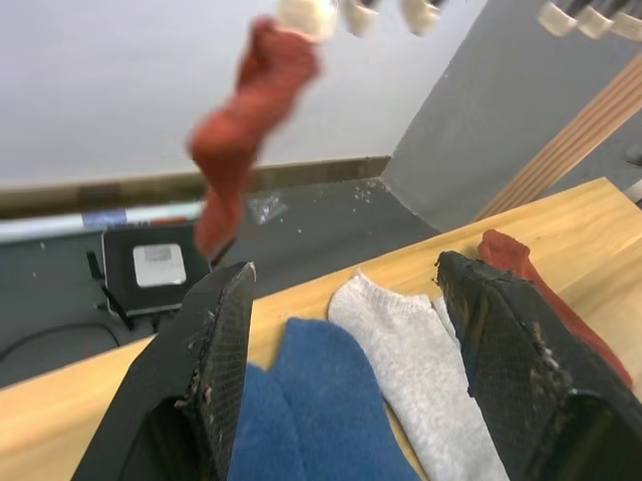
From the lens, the spot at pixel (x=537, y=313) is about 68 millimeters away.
The depth at the spot at pixel (x=441, y=333) is 312 millimeters.
The spot at pixel (x=374, y=436) sits 222 millimeters from the camera.
The distance between the lens and the spot at pixel (x=164, y=246) is 962 millimeters.
In the real scene, the spot at pixel (x=502, y=347) and the spot at pixel (x=488, y=321) are separated by 7 millimeters, point to point.
From the viewpoint of this photo, the spot at pixel (x=311, y=370) is 243 millimeters away.
Seen from the camera, the spot at pixel (x=488, y=321) lies at a depth of 77 millimeters.
